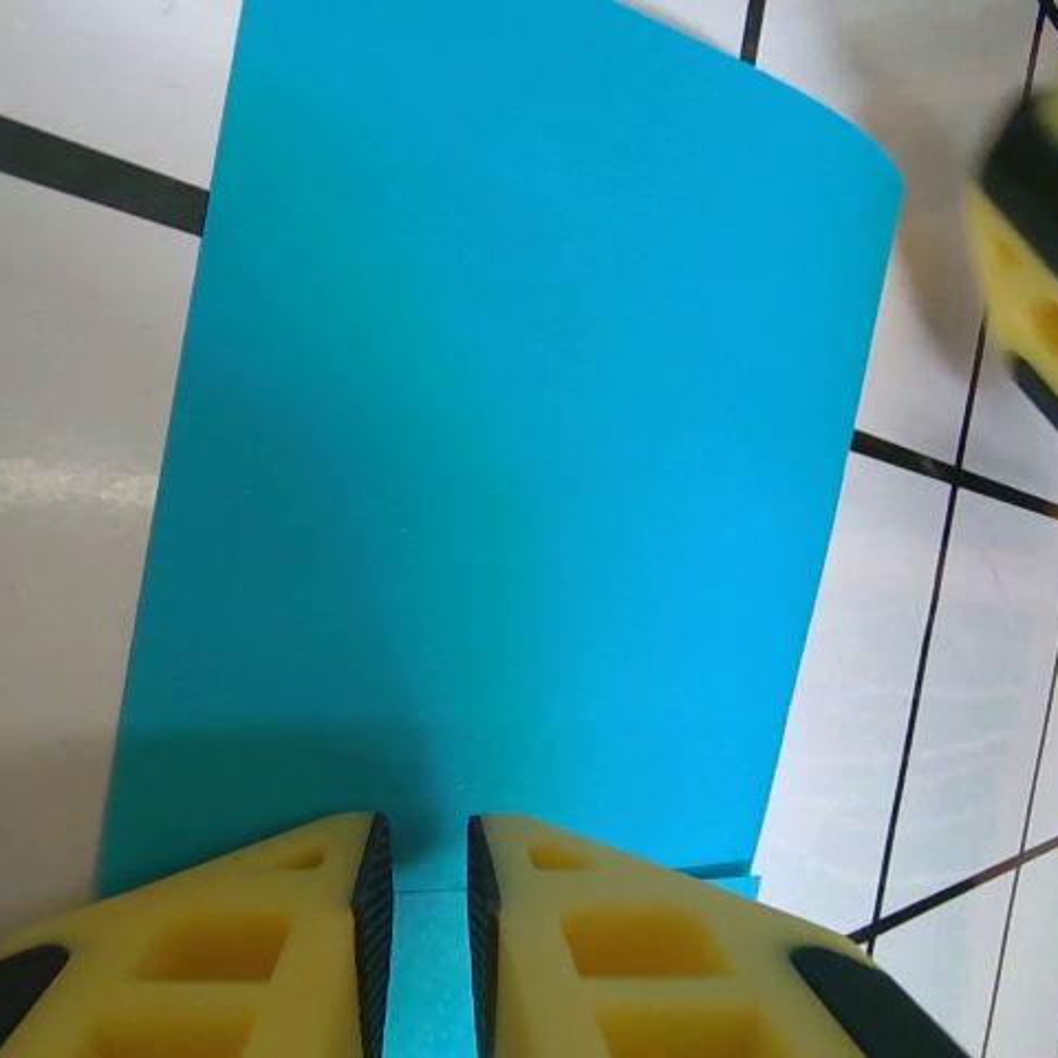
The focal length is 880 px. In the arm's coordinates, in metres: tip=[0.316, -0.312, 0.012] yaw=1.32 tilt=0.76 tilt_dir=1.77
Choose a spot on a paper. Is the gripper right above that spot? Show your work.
Paper: pixel (508, 441)
Spot straight below the gripper: (399, 835)
Gap right in the picture ≈ 0.015 m
Gap up in the picture ≈ 0.043 m
Picture right, in the arm's axes = (cos(yaw), sin(yaw)) = (cos(1.32), sin(1.32)) = (0.248, 0.969)
Picture up, in the arm's axes = (-sin(yaw), cos(yaw)) = (-0.969, 0.248)
Move = gap right * picture right + gap up * picture up = 0.015 * (0.248, 0.969) + 0.043 * (-0.969, 0.248) = (-0.038, 0.025) m
Target = tip + move = (0.316, -0.312) + (-0.038, 0.025) = (0.278, -0.287) m
Length of the move = sqrt((-0.038)^2 + 0.025^2) = 0.045 m
Lined up (within 0.02 m)? 0.045 >= 0.02, so no
